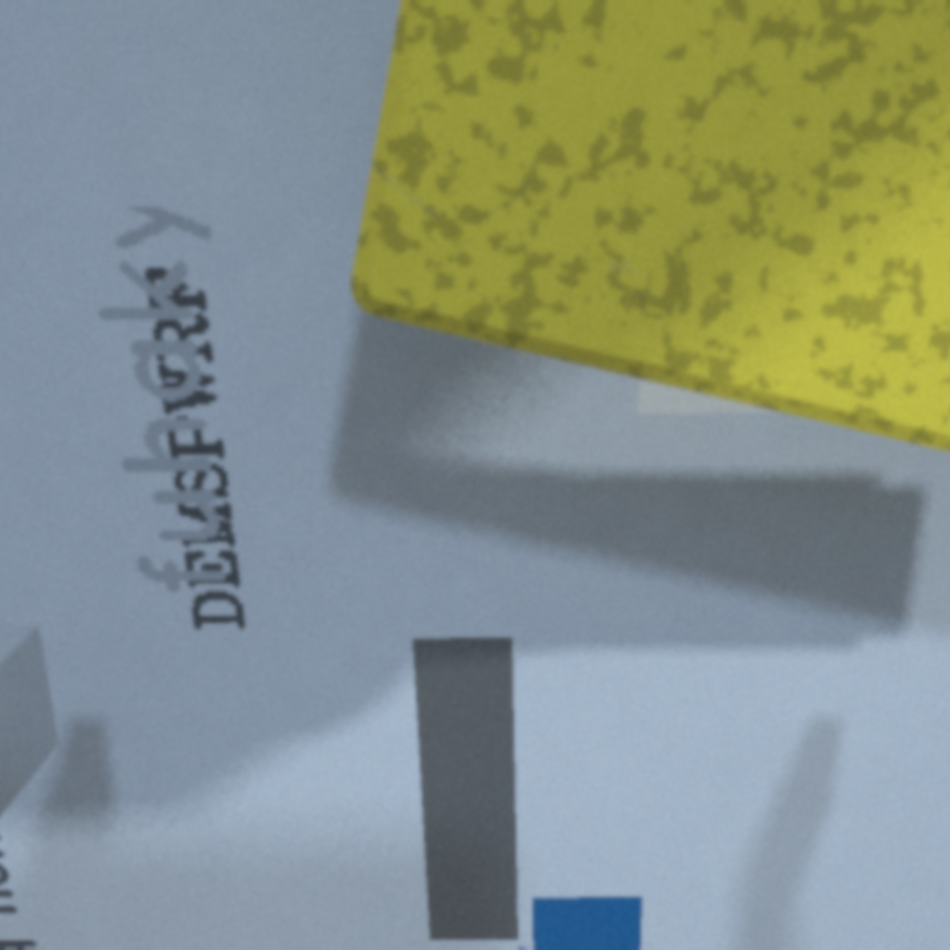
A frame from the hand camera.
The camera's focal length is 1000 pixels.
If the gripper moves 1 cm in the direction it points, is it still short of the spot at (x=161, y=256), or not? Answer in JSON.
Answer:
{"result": true}
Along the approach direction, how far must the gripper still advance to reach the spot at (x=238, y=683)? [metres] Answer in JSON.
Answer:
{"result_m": 0.033}
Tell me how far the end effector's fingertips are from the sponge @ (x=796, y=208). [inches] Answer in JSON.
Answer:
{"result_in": 2.1}
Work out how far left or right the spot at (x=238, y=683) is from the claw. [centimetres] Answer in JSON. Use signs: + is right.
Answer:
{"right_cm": -4.1}
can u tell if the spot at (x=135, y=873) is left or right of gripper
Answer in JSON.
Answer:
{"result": "left"}
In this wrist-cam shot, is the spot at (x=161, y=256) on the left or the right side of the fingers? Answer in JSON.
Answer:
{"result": "left"}
